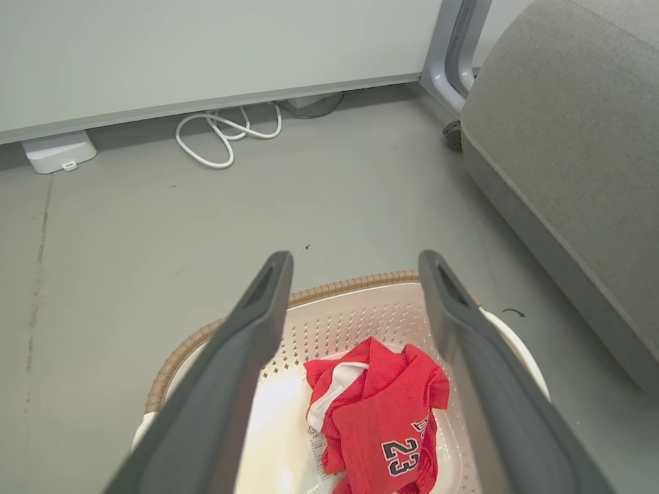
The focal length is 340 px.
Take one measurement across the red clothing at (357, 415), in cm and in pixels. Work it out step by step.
Actual span ~ 12.6 cm
Endpoints: (308, 415), (433, 415)
Apparent span = 433 - 308 = 125 px
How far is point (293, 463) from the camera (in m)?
0.346
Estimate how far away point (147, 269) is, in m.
0.457
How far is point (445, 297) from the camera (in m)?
0.083
